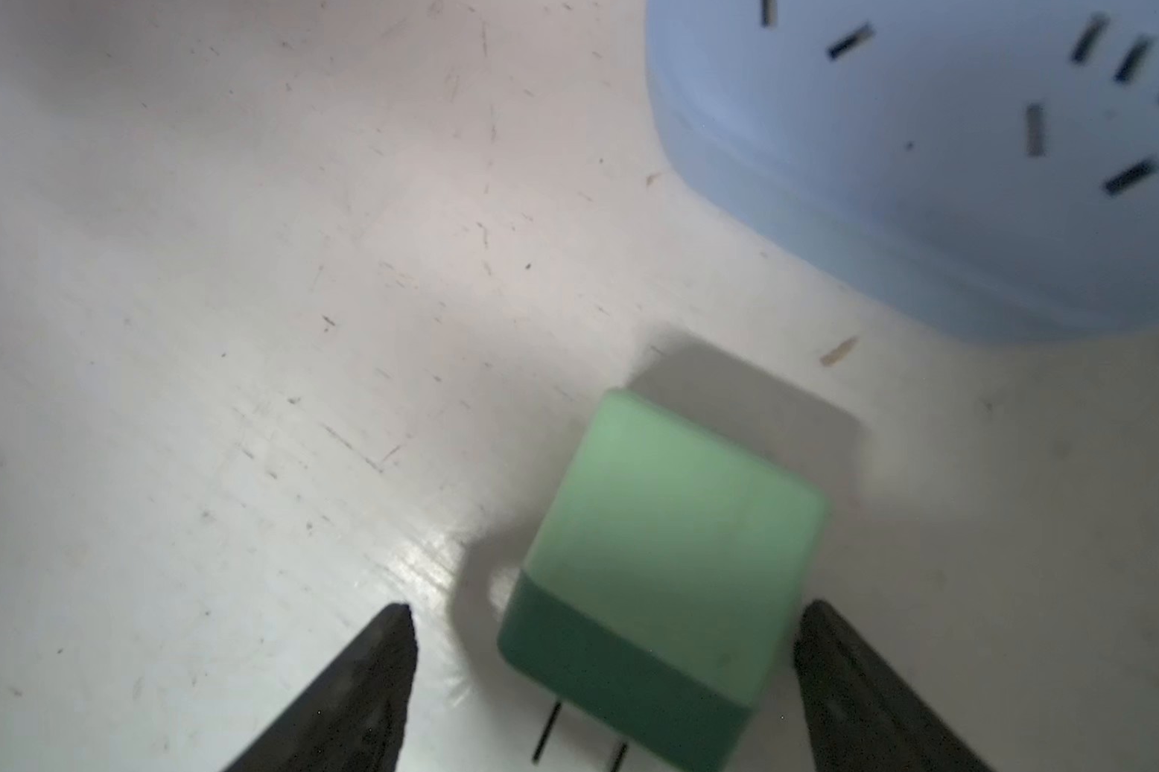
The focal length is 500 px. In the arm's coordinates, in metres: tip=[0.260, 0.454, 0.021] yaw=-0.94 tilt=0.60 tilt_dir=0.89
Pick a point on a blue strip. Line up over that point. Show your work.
Blue strip: pixel (979, 133)
Going straight down, the gripper lands at: (609, 608)
Offset right in the picture ≈ 0.059 m
Offset up in the picture ≈ 0.076 m
Picture right, in the arm's axes = (cos(yaw), sin(yaw)) = (cos(-0.94), sin(-0.94)) = (0.590, -0.808)
Picture up, in the arm's axes = (-sin(yaw), cos(yaw)) = (0.808, 0.590)
Move = offset right × picture right + offset up × picture up = 0.059 × (0.590, -0.808) + 0.076 × (0.808, 0.590) = (0.096, -0.003) m
Goal = tip + move = (0.260, 0.454) + (0.096, -0.003) = (0.356, 0.451) m
Distance to move = √(0.096² + (-0.003)²) = 0.096 m
Lined up before moving (within 0.02 m)? 0.096 ≥ 0.02, so no
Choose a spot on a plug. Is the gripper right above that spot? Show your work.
Plug: pixel (668, 559)
Going straight down, the gripper lands at: (609, 608)
Offset right in the picture ≈ 0.013 m
Offset up in the picture ≈ 0.016 m
Picture right, in the arm's axes = (cos(yaw), sin(yaw)) = (cos(-0.94), sin(-0.94)) = (0.590, -0.808)
Picture up, in the arm's axes = (-sin(yaw), cos(yaw)) = (0.808, 0.590)
Move = offset right × picture right + offset up × picture up = 0.013 × (0.590, -0.808) + 0.016 × (0.808, 0.590) = (0.021, -0.001) m
Goal = tip + move = (0.260, 0.454) + (0.021, -0.001) = (0.281, 0.453) m
Distance to move = √(0.021² + (-0.001)²) = 0.021 m
Lined up (within 0.02 m)? 0.021 ≥ 0.02, so no
